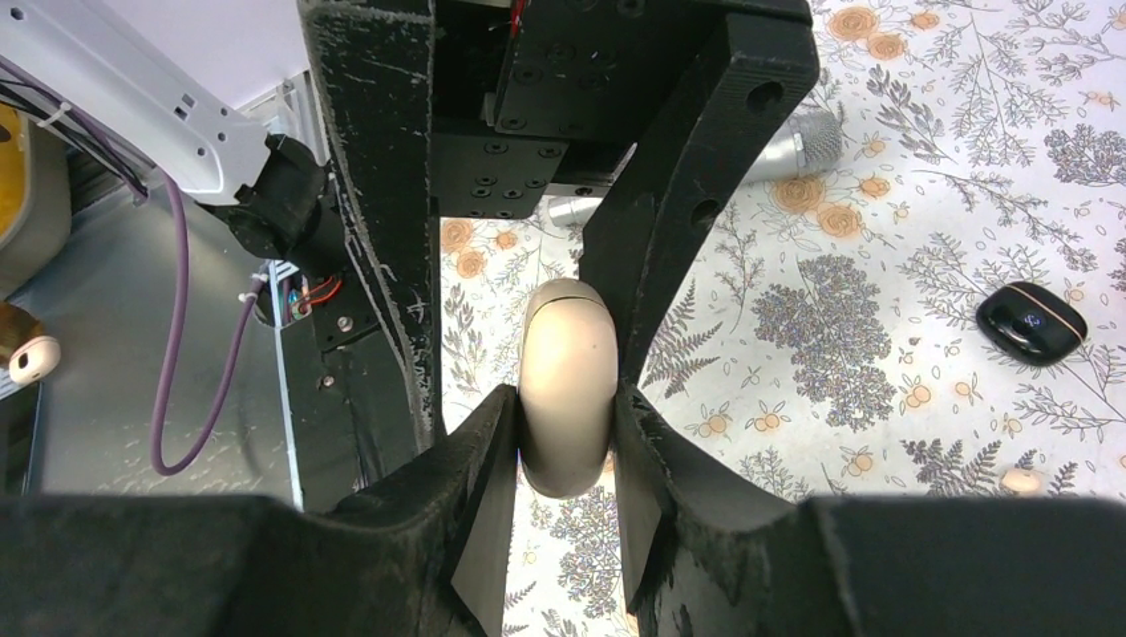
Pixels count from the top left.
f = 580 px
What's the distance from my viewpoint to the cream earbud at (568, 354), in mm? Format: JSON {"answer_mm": 128}
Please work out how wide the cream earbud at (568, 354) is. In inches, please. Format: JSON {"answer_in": 0.9}
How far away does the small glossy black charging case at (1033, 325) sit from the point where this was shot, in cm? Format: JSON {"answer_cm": 35.0}
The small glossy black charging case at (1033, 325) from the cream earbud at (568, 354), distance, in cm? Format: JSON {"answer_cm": 36.3}
